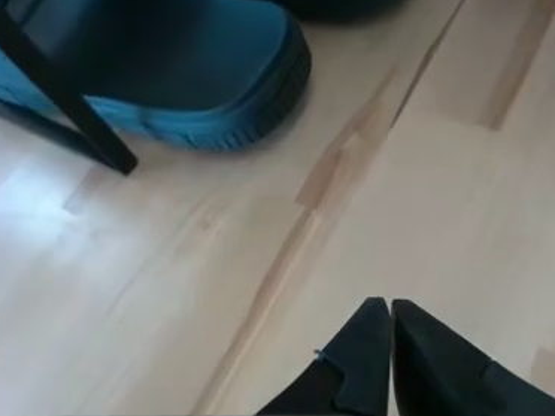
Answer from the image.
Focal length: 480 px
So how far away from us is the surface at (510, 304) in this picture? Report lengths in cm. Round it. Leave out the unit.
16

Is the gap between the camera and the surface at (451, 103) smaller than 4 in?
No

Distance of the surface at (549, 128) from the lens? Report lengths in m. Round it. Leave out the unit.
0.19

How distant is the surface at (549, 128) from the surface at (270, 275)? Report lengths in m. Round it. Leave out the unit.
0.13

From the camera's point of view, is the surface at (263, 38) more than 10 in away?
No

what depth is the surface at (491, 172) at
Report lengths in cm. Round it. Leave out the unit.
19

